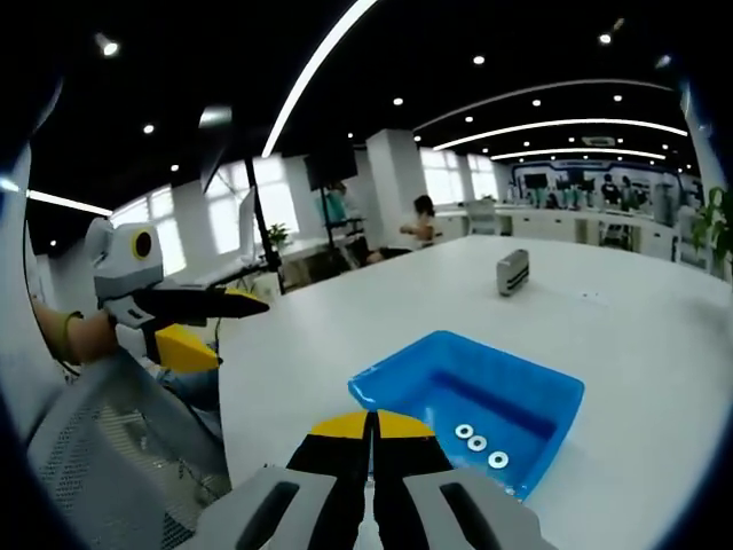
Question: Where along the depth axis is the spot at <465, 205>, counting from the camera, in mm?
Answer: 2836 millimeters from the camera.

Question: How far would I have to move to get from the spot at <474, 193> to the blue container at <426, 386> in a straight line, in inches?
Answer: Close to 263.1 inches.

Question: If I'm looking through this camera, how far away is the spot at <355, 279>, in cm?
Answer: I'd say 72.9 centimeters.

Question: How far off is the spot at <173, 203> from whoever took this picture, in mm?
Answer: Estimated at 3025 millimeters.

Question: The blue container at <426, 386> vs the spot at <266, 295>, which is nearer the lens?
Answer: The blue container at <426, 386>, by the look of it.

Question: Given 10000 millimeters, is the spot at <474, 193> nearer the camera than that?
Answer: yes

